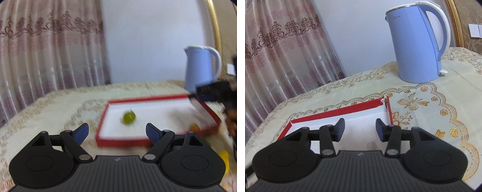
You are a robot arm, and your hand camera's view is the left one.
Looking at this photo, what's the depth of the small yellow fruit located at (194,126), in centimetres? 21.3 centimetres
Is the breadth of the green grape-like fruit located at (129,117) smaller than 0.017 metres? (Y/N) N
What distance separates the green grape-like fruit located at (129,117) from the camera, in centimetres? 28.8 centimetres
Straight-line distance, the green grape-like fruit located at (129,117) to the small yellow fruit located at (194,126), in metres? 0.171 metres
